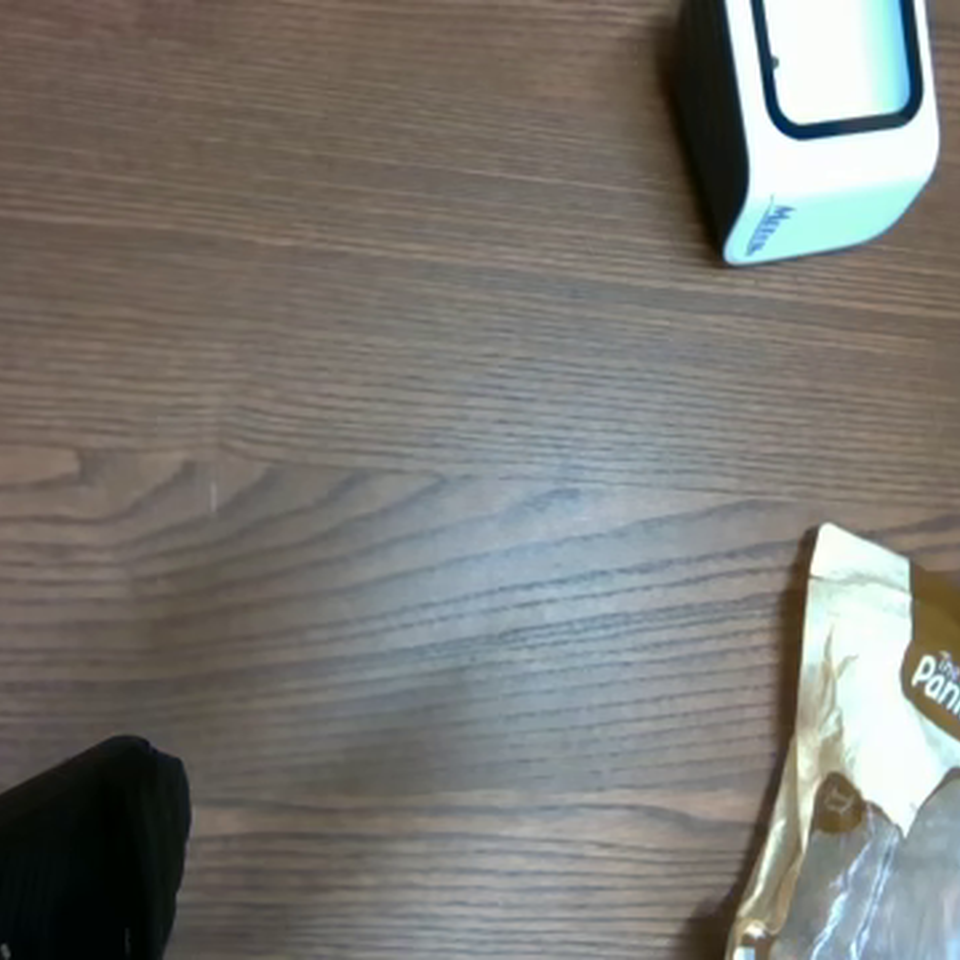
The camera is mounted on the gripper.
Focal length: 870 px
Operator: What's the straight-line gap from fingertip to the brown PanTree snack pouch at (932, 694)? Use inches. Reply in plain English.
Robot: The distance from the fingertips to the brown PanTree snack pouch at (932, 694) is 12.5 inches.
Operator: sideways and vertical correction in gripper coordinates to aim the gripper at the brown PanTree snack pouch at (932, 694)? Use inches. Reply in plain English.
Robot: The alignment correction needed for the brown PanTree snack pouch at (932, 694) in gripper coordinates is 5.8 inches to the right and 6.8 inches down.
